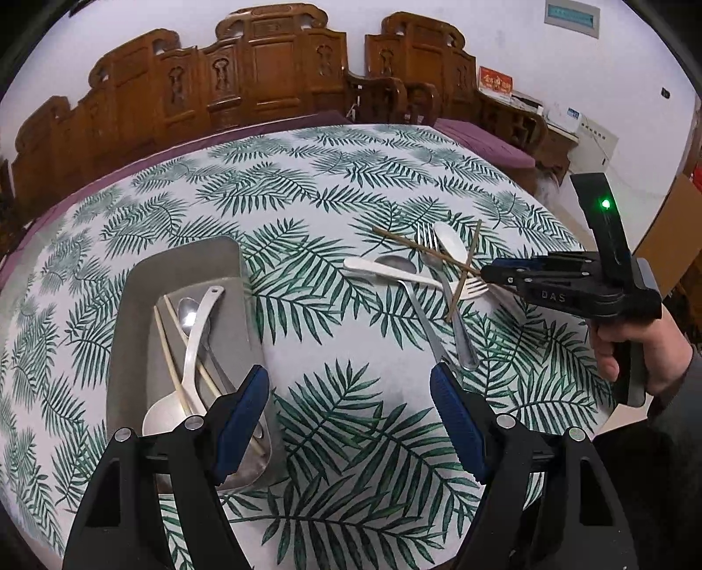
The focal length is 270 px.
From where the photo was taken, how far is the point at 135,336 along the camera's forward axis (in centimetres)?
18.6

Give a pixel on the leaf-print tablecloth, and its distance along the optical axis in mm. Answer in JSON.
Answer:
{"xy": [351, 460], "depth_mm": 167}

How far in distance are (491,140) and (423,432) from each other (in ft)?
4.328

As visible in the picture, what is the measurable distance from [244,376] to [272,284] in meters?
0.101

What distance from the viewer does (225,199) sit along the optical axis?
36.7 cm

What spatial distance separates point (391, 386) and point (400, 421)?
3.0 centimetres

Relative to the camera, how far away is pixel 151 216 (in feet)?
1.131

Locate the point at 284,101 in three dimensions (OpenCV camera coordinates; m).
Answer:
(-0.309, -0.917, 0.985)

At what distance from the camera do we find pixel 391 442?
0.176 meters

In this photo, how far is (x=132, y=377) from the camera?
0.163 m

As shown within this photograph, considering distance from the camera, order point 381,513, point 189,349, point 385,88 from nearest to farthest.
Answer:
1. point 381,513
2. point 189,349
3. point 385,88

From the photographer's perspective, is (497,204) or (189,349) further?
(497,204)

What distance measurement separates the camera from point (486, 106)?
1.125 meters

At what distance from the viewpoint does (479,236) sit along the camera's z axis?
335 millimetres

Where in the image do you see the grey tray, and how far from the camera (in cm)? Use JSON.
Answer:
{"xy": [184, 271], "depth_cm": 23.6}

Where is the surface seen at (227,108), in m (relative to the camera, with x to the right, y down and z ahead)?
(-0.566, -0.871, 0.911)

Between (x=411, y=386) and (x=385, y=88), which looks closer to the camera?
(x=411, y=386)

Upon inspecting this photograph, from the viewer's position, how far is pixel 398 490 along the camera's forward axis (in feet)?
0.502

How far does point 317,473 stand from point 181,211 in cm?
40.5
